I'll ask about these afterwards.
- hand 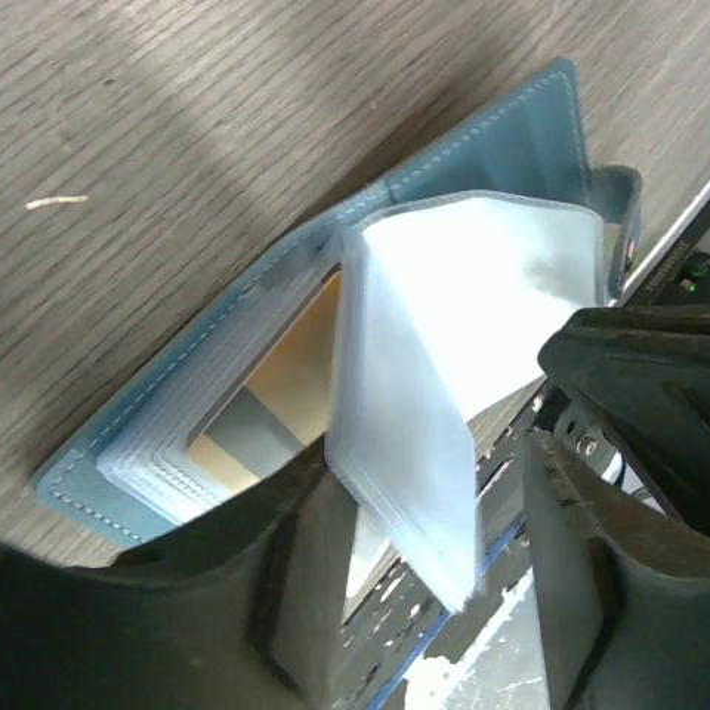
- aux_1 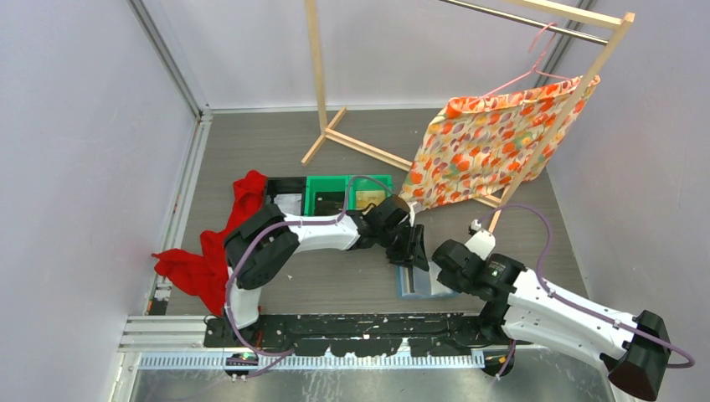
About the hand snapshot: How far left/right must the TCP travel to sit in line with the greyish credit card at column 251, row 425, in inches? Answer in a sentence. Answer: For the fingers to line up with the greyish credit card at column 251, row 425, the hand should shift 1.6in left.
